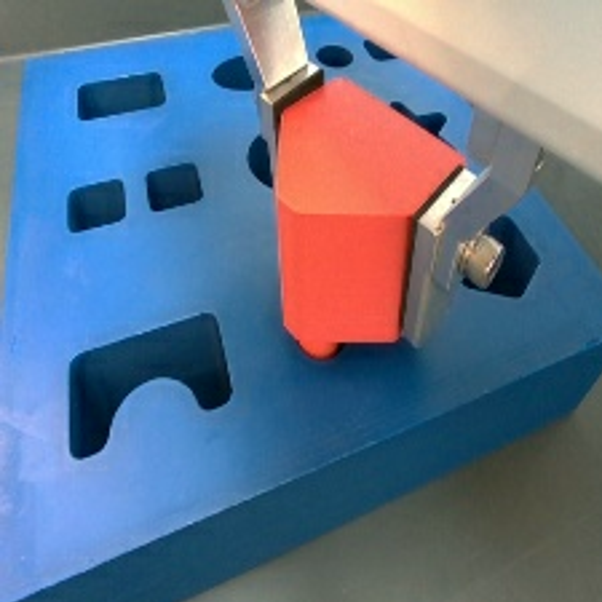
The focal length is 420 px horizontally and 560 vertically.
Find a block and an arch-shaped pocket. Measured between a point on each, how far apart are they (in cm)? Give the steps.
Block: pixel (322, 442), depth ≈ 13.2 cm
Arch-shaped pocket: pixel (148, 357), depth ≈ 15.5 cm
Difference across the image ≈ 6.9 cm
Depth difference = 15.5 - 13.2 = 2.3 cm
Distance = sqrt(difference across the image^2 + depth difference^2) = sqrt(6.9^2 + 2.3^2) = 7.3 cm
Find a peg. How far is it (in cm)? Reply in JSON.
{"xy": [357, 236], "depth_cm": 11.2}
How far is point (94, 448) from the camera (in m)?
0.146
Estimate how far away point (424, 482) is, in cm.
17.8
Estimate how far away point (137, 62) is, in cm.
23.5
